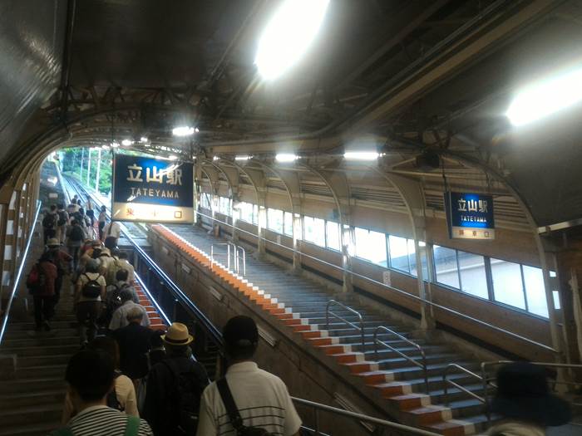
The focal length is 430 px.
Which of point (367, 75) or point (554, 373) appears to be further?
point (554, 373)

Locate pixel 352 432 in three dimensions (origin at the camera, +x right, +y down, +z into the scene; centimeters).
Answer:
(110, 385, 770)

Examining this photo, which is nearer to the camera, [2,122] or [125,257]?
[2,122]

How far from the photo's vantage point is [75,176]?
4538 centimetres

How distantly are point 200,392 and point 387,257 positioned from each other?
1155cm

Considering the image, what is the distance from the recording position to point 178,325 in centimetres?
328

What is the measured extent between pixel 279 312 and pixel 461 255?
5.08 meters

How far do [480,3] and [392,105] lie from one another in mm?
1738

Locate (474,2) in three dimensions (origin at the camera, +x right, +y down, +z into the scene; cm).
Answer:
(233, -275, 546)

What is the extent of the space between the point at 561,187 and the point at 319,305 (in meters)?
7.06

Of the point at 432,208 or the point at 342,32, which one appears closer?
the point at 342,32

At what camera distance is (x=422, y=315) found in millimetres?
11414

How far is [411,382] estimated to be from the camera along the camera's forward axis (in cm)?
818

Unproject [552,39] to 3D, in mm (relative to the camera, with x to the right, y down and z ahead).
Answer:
(3299, -2255, 5418)

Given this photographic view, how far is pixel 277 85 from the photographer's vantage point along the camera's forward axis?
24.7 ft

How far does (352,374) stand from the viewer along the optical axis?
26.4ft

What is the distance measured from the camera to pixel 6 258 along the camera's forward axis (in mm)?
9156

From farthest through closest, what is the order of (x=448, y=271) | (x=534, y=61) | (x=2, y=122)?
(x=448, y=271) > (x=534, y=61) > (x=2, y=122)

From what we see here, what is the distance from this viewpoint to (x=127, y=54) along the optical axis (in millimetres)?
5961

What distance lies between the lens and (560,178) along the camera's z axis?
7.58 meters

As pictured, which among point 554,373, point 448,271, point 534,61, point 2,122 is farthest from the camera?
point 448,271

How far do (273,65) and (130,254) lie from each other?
16331 mm

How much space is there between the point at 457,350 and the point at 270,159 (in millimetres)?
8542
